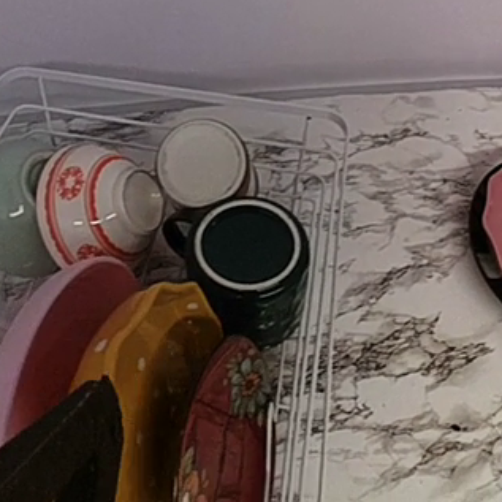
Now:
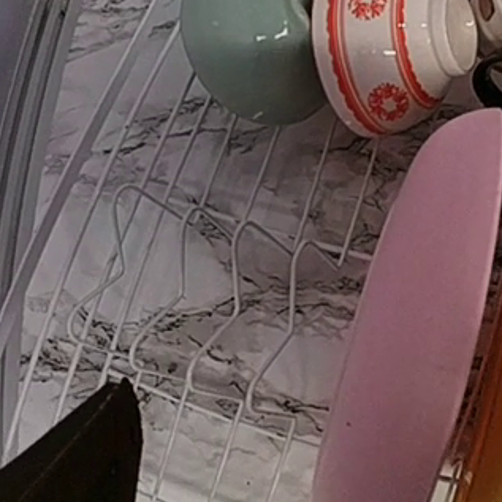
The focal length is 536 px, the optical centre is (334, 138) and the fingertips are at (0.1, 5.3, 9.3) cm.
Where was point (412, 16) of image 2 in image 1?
[101, 195]
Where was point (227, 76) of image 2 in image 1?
out of view
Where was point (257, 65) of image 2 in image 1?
[4, 235]
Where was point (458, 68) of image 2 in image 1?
[138, 230]
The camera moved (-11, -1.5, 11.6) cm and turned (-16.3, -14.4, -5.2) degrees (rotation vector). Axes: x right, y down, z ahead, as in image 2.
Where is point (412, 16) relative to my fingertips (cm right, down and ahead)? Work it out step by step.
Same point in image 1: (101, 195)
Lens distortion: too large to triangulate
Depth ≈ 26.6 cm
Right of the camera ≈ 4.0 cm
Down from the camera ≈ -6.2 cm
From the fingertips = (right, down, depth) − fingertips = (4.0, -6.2, 26.6) − (0.1, 5.3, 9.3) = (3.9, -11.5, 17.3) cm
Would the fingertips close on that exact spot? no
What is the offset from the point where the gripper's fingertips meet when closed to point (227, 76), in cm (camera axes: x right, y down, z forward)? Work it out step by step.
Same point in image 1: out of view, so can't triangulate
Depth ≈ 28.5 cm
Right of the camera = (x − centre x) × depth ÷ focal length = (227 − 334) × 28.5 ÷ 536 = -5.7 cm
Down from the camera = (y − centre y) × depth ÷ focal length = (76 − 138) × 28.5 ÷ 536 = -3.3 cm
From the fingertips = (right, down, depth) − fingertips = (-5.7, -3.3, 28.5) − (0.1, 5.3, 9.3) = (-5.8, -8.6, 19.2) cm
Would the fingertips close on that exact spot? no
